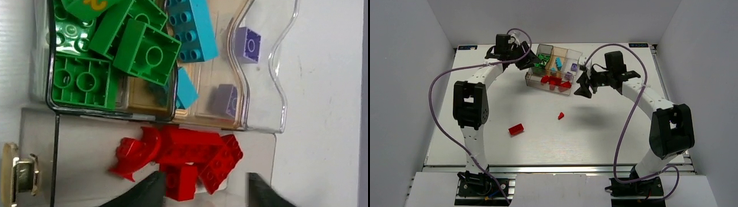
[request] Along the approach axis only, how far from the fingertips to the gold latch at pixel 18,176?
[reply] 0.010 m
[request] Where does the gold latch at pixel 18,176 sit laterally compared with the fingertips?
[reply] left 0.106 m
